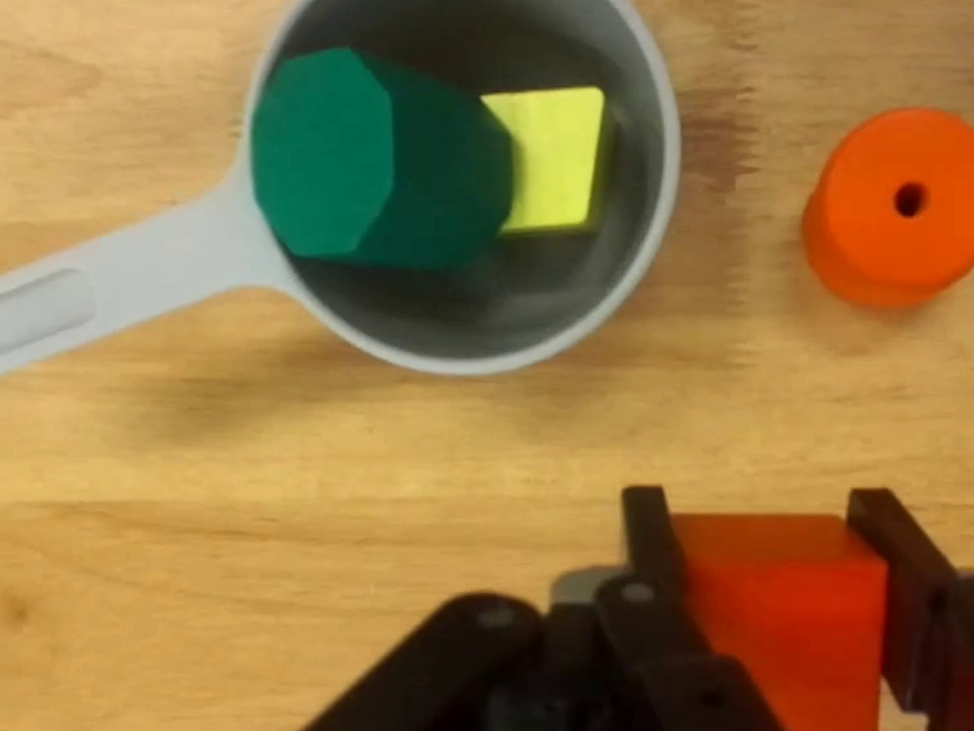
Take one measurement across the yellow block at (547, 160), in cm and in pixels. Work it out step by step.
Actual size ≈ 2.9 cm
Endpoints: (542, 90), (553, 228)
Size in the image = √((553 - 542)² + (228 - 90)²) = 138 px
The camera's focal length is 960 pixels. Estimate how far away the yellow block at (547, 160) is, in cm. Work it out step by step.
Depth = focal length · actual size / size in the image = 960 · 2.9 / 138 = 20.2 cm
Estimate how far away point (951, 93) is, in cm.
23.1
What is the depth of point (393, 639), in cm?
26.6
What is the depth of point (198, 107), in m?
0.249
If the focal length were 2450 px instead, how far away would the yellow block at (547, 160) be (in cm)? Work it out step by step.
Depth = focal length · actual size / size in the image = 2450 · 2.9 / 138 = 51.5 cm
